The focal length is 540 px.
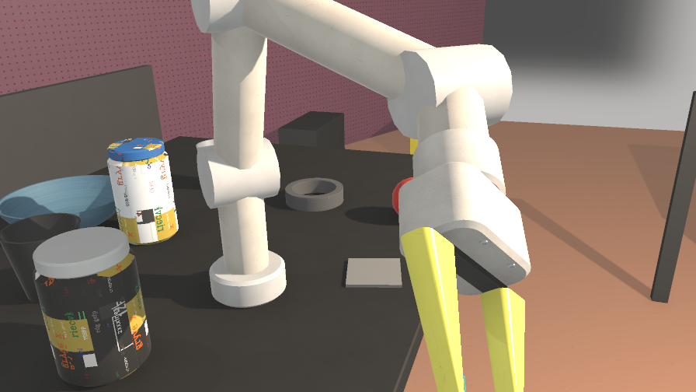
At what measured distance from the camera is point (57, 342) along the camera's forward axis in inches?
19.28

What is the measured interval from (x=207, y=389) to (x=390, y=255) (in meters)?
0.320

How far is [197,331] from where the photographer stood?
587 mm

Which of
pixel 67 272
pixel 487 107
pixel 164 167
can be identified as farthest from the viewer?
pixel 164 167

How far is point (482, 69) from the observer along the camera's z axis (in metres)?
0.415

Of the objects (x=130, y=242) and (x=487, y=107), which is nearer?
(x=487, y=107)

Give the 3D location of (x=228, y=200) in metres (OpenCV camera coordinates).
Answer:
(-0.129, 0.005, 0.588)

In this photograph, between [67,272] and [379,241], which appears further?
[379,241]

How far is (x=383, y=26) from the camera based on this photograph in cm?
44.2

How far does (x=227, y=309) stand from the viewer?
626mm

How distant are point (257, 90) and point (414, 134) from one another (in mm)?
185

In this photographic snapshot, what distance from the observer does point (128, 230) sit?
2.549 feet

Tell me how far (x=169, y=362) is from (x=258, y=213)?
0.590 feet

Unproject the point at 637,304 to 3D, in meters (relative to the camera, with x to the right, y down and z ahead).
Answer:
(1.144, 0.428, 2.144)

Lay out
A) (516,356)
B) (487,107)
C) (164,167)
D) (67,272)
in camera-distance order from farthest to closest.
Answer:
(164,167)
(67,272)
(487,107)
(516,356)

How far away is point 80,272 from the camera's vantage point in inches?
18.34

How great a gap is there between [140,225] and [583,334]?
1726mm

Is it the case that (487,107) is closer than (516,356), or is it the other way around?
(516,356)

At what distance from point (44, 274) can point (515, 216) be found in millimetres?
392

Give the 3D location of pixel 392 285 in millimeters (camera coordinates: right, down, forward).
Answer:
(55, 110, 663)

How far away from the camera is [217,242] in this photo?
2.601 feet

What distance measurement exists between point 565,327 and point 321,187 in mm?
1437

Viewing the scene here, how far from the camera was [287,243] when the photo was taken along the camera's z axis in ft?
2.577
